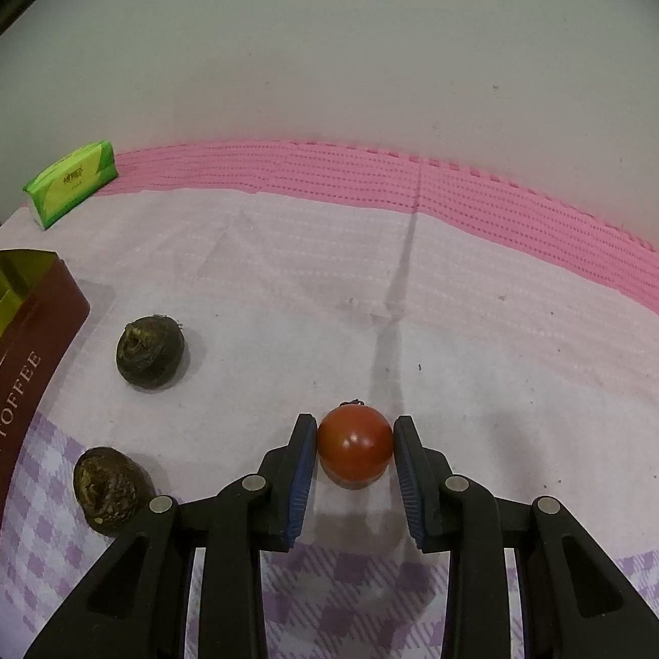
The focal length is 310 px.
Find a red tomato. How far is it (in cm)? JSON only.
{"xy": [356, 442], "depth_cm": 10.6}
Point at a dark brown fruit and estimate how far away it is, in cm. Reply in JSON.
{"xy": [150, 346], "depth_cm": 12.9}
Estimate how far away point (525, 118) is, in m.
0.259
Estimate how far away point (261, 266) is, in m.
0.198
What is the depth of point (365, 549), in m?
0.108
